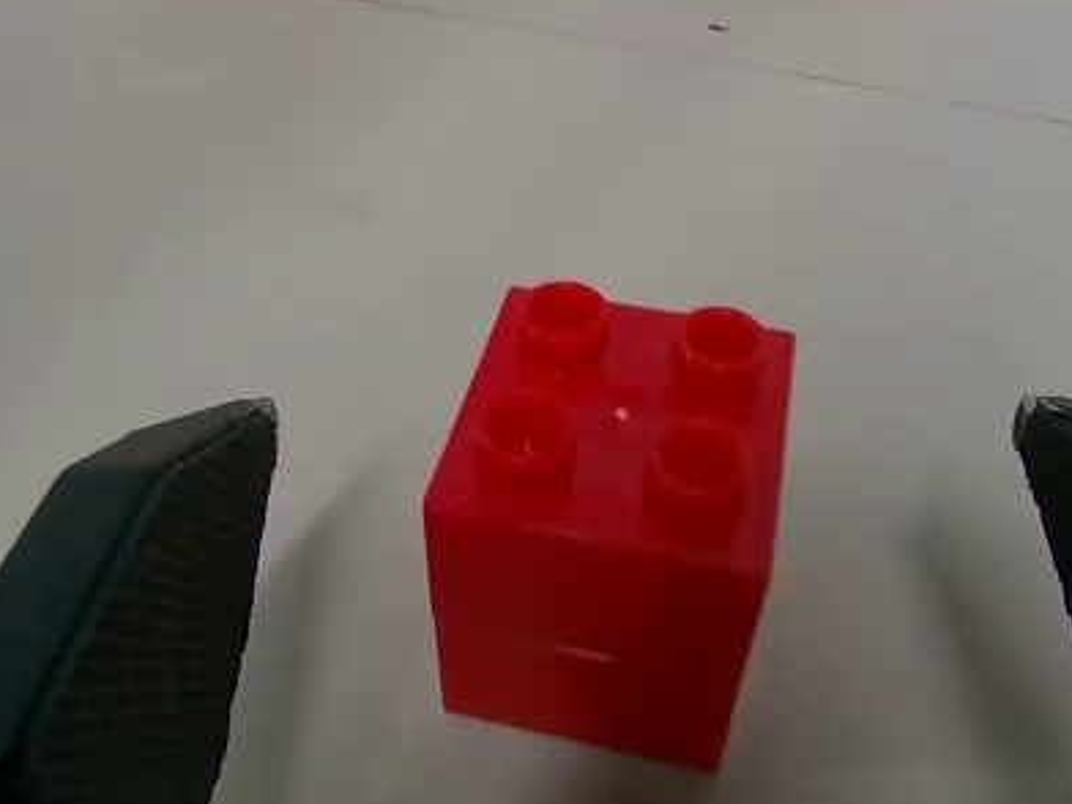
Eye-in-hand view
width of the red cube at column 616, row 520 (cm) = 3.1
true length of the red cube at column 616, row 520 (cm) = 4.7
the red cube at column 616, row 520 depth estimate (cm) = 9.6
